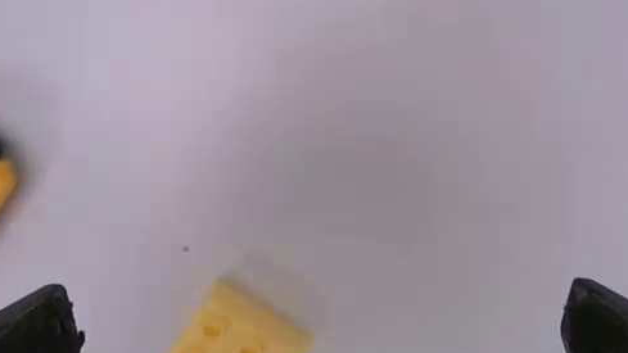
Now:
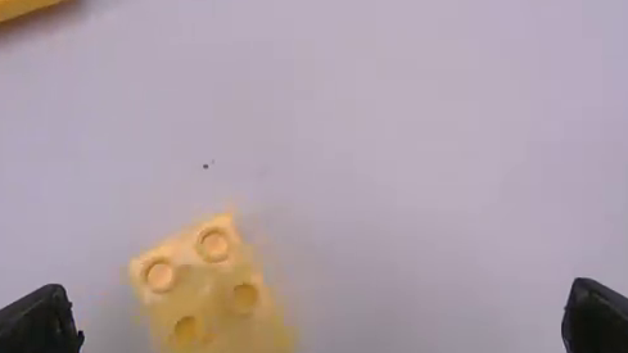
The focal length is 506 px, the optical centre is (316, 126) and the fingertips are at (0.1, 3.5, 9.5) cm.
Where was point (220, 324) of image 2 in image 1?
out of view
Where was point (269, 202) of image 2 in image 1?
[242, 254]
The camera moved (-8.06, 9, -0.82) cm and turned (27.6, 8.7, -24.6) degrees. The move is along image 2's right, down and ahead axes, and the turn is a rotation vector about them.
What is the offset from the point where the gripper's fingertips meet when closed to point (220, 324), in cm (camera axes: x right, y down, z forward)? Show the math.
In image 1: out of view, so can't triangulate
Depth by eye: about 13.1 cm
Right of the camera = (x - centre x) * depth / focal length = (220 - 316) * 13.1 / 506 = -2.5 cm
Down from the camera = (y - centre y) * depth / focal length = (324 - 126) * 13.1 / 506 = 5.1 cm
From the fingertips = (right, down, depth) - fingertips = (-2.5, 5.1, 13.1) - (0.1, 3.5, 9.5) = (-2.6, 1.6, 3.6) cm
Would the fingertips close on that exact spot? no
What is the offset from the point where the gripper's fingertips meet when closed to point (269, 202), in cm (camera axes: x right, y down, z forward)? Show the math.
In image 1: (242, 254)
Lens distortion: small
Corrected for the turn = (242, 254) rotated by (-27.6, -8.7, 24.6) degrees = (3, 500)
Shift in y = 500 - 202 = 298 px
Pixels from centre = 500 - 126 = 374 px
Depth = (focal length * move down - pixels from centre * move ahead) / shift = (506 * 9 - 374 * (-0.82)) / 298 = (4554 - (-306.68)) / 298 = 4860.68 / 298 = 16.3 cm
Right of the camera = (x - centre x) * depth / focal length = (269 - 316) * 16.3 / 506 = -1.5 cm
Down from the camera = (y - centre y) * depth / focal length = (202 - 126) * 16.3 / 506 = 2.4 cm
From the fingertips = (right, down, depth) - fingertips = (-1.5, 2.4, 16.3) - (0.1, 3.5, 9.5) = (-1.6, -1.1, 6.8) cm
Would the fingertips close on that exact spot? no
